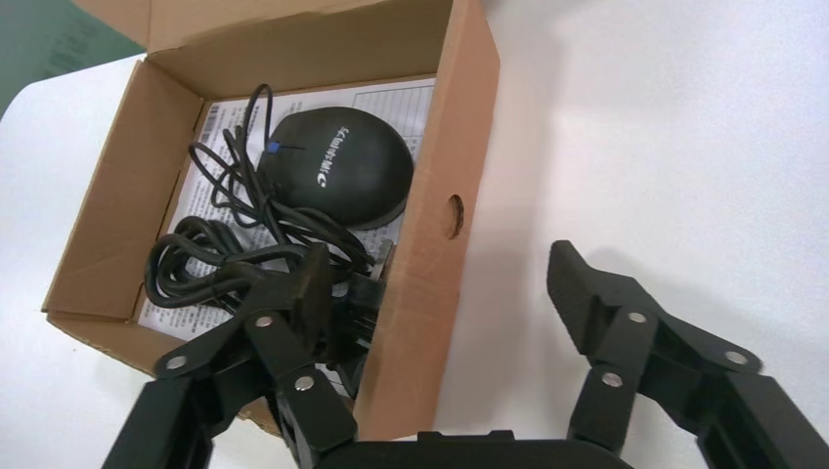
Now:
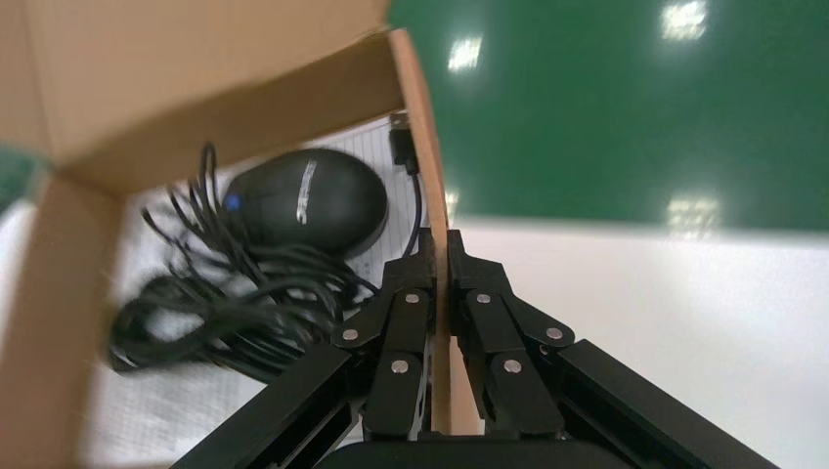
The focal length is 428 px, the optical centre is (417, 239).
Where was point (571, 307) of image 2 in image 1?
[775, 22]
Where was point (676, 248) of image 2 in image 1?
out of view
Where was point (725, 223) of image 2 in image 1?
out of view
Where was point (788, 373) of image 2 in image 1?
out of view
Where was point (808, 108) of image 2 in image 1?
out of view
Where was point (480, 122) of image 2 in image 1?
out of view
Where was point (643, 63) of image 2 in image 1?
out of view
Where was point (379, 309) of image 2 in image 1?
on the gripper
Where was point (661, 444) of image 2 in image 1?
on the gripper
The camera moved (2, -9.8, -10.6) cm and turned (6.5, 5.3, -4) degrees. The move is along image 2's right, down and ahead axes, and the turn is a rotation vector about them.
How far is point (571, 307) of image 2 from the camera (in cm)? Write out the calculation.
Match in image 1: (775, 22)
Lens distortion: small
Without the rotation = (775, 22) rotated by (-6.5, -5.3, 4) degrees = (710, 113)
Parallax in y = 113 − 307 = -194 px
Pixels from centre = 113 − 239 = -126 px
Depth = (focal length × move down − pixels from centre × move ahead) / parallax = (428 × (-9.8) − (-126) × (-10.6)) / (-194) = (-4194.4 − 1335.6) / (-194) = -5530 / (-194) = 28.5 cm
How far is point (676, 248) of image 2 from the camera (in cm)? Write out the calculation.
Match in image 1: out of view, so can't triangulate
Depth ≈ 26.9 cm
